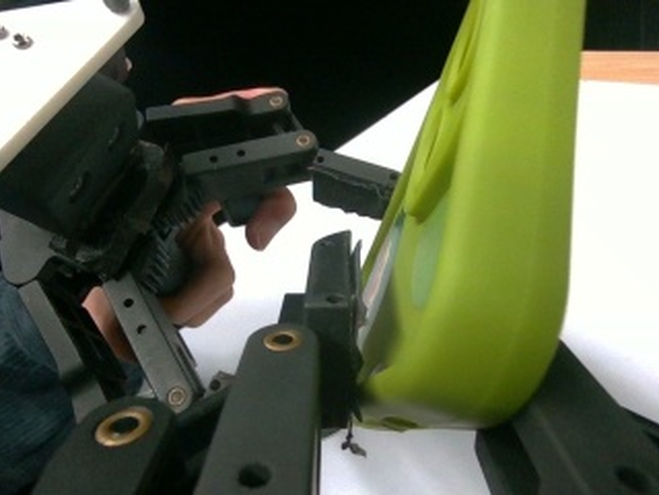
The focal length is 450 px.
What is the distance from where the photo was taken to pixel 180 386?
12.7 centimetres

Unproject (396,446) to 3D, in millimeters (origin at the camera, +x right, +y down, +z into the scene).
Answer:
(37, 111, 248)

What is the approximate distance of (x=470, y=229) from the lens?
0.055 meters

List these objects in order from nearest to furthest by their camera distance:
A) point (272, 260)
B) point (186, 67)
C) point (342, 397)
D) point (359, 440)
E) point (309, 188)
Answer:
1. point (342, 397)
2. point (359, 440)
3. point (272, 260)
4. point (309, 188)
5. point (186, 67)

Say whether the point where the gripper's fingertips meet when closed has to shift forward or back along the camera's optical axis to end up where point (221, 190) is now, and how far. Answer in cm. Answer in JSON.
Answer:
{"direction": "forward", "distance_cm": 5.8}

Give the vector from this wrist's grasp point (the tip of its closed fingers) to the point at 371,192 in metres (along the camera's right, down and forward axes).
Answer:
(0.005, -0.028, 0.048)

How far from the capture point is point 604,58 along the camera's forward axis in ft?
1.610

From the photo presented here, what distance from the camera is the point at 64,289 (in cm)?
14.8

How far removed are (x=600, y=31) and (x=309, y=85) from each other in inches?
34.58

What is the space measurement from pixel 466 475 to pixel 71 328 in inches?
7.56

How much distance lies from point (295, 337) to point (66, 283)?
0.377ft

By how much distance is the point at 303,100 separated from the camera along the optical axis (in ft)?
3.822

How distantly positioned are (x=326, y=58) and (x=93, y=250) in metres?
1.130

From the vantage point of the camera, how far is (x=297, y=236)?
453 millimetres

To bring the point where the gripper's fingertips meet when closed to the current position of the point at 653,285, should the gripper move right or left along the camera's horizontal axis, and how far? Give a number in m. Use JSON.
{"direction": "right", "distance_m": 0.176}

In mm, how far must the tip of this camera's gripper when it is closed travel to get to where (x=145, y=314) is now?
72

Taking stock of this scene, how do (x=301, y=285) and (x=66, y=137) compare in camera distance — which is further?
(x=301, y=285)

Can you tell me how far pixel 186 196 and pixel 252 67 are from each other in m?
1.005

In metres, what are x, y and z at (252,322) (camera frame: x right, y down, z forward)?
(-0.066, 0.064, 0.384)

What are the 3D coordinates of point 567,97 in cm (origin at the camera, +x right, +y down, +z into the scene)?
(3.1, -2.0, 5.8)

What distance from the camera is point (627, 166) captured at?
0.330m

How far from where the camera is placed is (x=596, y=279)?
0.271m

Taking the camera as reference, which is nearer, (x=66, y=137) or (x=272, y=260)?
(x=66, y=137)

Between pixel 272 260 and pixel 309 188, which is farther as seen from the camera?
pixel 309 188

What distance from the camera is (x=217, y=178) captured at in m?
0.164

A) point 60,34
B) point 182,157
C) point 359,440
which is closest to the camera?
point 60,34

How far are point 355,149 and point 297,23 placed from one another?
690 mm
